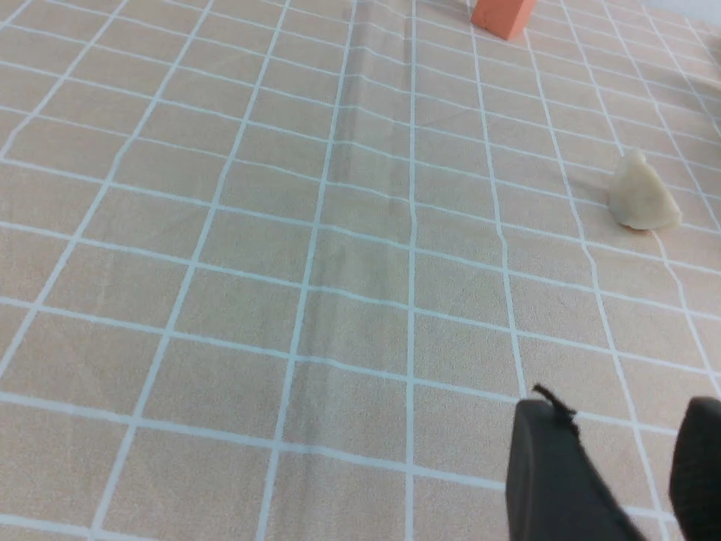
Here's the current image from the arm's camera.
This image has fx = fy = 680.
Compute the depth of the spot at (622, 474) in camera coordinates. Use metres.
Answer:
0.272 m
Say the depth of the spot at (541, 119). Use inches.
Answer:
19.1 in
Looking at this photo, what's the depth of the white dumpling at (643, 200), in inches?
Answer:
16.3 in
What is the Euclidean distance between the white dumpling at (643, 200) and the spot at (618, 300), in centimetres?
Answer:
9.1 cm
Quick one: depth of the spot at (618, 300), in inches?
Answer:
13.9 in
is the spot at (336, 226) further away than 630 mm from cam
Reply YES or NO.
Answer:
NO
